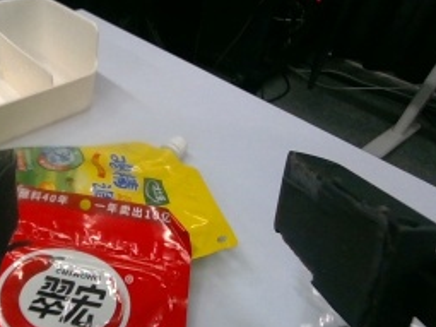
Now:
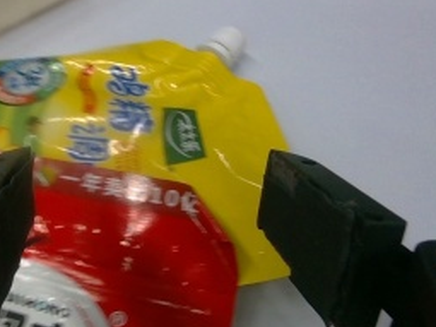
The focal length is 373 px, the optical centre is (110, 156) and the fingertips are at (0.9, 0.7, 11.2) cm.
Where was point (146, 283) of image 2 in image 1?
[143, 260]
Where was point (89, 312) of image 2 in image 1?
[113, 277]
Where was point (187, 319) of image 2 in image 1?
[166, 277]
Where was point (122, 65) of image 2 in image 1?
[117, 154]
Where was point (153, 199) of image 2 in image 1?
[145, 216]
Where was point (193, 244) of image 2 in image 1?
[168, 238]
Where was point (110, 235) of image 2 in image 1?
[122, 235]
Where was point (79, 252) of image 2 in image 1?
[105, 244]
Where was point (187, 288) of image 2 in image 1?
[165, 261]
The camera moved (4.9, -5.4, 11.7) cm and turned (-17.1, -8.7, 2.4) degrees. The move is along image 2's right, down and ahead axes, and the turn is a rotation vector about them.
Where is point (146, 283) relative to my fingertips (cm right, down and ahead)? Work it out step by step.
In image 1: (143, 260)
Lens distortion: small
With the camera's turn undone = (143, 260) rotated by (17.1, 8.7, -2.4) degrees = (201, 144)
Parallax in y = 144 - 283 = -139 px
Pixels from centre = 144 - 156 = -12 px
Depth = (focal length * move down - pixels from centre * move ahead) / parallax = (373 * (-5.4) - (-12) * 11.7) / (-139) = (-2014.2 - (-140.4)) / (-139) = -1873.8 / (-139) = 13.5 cm
Right of the camera = (x - centre x) * depth / focal length = (146 - 110) * 13.5 / 373 = 1.3 cm
Down from the camera = (y - centre y) * depth / focal length = (283 - 156) * 13.5 / 373 = 4.6 cm
From the fingertips = (right, down, depth) - fingertips = (1.3, 4.6, 13.5) - (0.9, 0.7, 11.2) = (0.4, 3.9, 2.3) cm
Would closing now pinch that exact spot? no
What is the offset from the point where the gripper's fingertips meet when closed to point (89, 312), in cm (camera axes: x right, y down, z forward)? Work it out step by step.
In image 1: (113, 277)
Lens distortion: small
With the camera's turn undone = (113, 277) rotated by (17.1, 8.7, -2.4) degrees = (172, 161)
Parallax in y = 161 - 312 = -151 px
Pixels from centre = 161 - 156 = 5 px
Depth = (focal length * move down - pixels from centre * move ahead) / parallax = (373 * (-5.4) - 5 * 11.7) / (-151) = (-2014.2 - 58.5) / (-151) = -2072.7 / (-151) = 13.7 cm
Right of the camera = (x - centre x) * depth / focal length = (89 - 110) * 13.7 / 373 = -0.8 cm
Down from the camera = (y - centre y) * depth / focal length = (312 - 156) * 13.7 / 373 = 5.7 cm
From the fingertips = (right, down, depth) - fingertips = (-0.8, 5.7, 13.7) - (0.9, 0.7, 11.2) = (-1.7, 5.0, 2.5) cm
Would closing now pinch that exact spot? no
